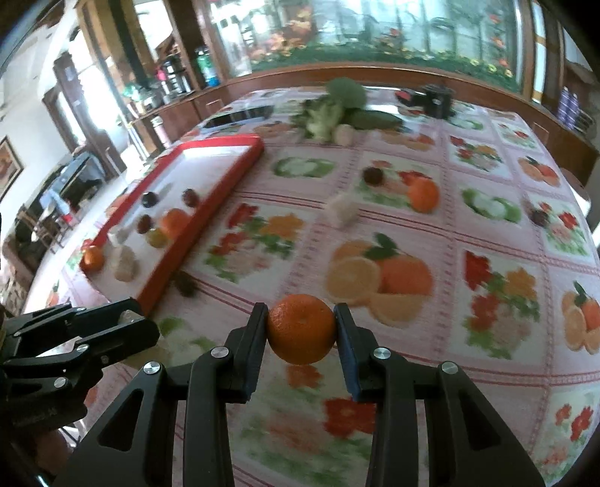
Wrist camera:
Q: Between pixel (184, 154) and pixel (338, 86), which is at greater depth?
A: pixel (184, 154)
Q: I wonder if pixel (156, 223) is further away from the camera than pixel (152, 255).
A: yes
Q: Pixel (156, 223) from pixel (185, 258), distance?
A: ~10.1cm
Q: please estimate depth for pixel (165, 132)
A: ~121.3cm
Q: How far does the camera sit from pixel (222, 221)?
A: ~25.1cm
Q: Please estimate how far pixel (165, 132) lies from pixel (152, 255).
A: ~144.1cm
